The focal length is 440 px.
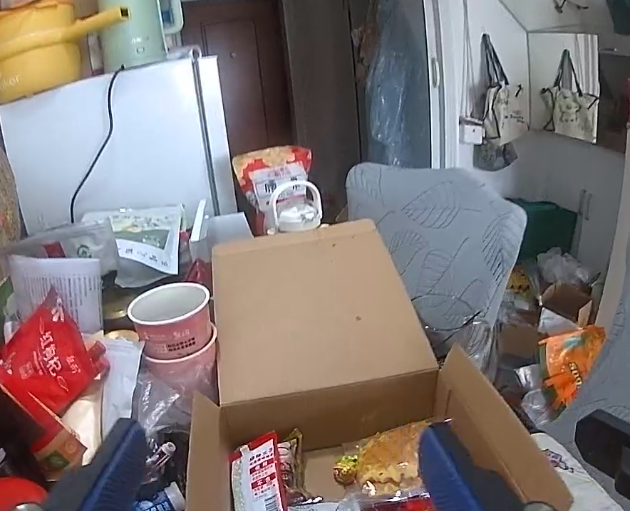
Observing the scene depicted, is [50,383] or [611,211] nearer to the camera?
[50,383]

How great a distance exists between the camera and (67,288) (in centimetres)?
46.7

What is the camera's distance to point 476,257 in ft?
2.152

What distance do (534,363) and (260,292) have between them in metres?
1.303

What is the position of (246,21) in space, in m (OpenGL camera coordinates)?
(-0.549, 2.080, -3.435)

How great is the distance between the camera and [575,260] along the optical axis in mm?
1802

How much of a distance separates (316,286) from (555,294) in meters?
1.635

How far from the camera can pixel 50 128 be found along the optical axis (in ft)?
2.597

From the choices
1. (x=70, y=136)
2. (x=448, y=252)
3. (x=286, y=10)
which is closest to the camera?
(x=448, y=252)

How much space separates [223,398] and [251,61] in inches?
145.90

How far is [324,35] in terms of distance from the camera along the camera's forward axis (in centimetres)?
301.9

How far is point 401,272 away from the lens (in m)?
0.823

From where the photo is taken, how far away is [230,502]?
34.3 cm

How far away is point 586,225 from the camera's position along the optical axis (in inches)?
75.82

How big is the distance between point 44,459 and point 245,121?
145.59 inches

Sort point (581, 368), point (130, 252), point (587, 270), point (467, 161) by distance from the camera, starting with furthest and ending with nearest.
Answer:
point (467, 161) > point (587, 270) > point (581, 368) > point (130, 252)

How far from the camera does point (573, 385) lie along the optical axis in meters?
1.243

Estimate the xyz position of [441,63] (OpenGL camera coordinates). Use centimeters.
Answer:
(57.1, 86.5, -177.0)

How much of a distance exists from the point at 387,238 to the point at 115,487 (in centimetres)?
80.4

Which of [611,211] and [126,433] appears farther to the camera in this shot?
[611,211]

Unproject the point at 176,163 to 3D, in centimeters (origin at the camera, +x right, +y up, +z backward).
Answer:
(-30.6, 21.2, -93.4)

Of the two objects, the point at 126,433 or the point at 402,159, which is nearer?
the point at 126,433

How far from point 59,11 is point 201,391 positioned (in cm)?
83.8
